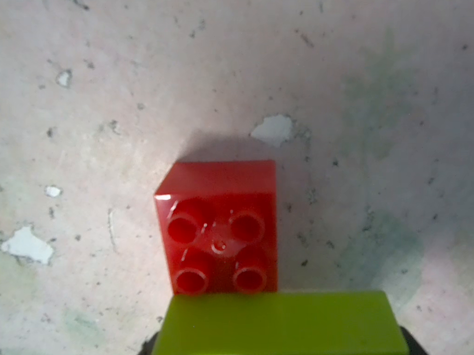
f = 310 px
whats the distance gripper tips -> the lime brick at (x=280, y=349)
2.7 centimetres
